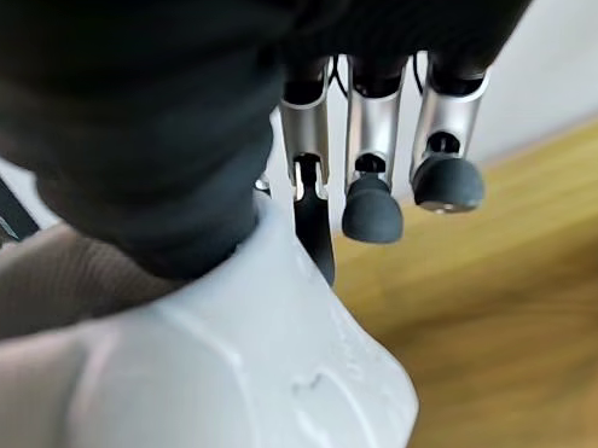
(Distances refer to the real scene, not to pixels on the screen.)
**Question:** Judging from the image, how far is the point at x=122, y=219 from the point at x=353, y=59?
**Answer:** I get 3.3 inches.

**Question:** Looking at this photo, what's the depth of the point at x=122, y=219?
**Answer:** That's 2.4 inches.

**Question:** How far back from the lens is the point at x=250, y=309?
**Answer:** The point at x=250, y=309 sits about 2.8 inches away.

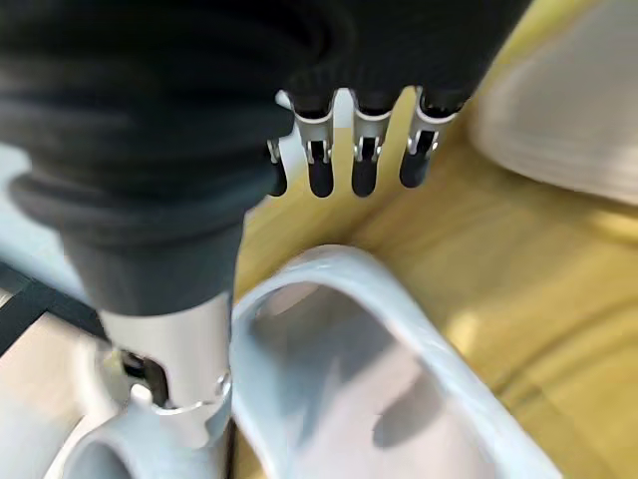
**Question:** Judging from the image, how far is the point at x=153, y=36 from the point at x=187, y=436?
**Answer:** I get 3.3 inches.

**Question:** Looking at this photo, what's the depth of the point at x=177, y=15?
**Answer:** That's 1.5 inches.

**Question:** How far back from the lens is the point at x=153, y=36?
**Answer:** The point at x=153, y=36 sits about 1.5 inches away.

